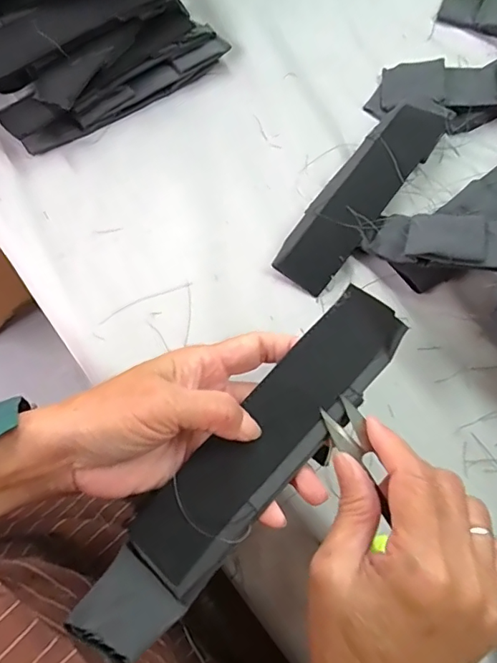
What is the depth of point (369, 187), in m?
0.37
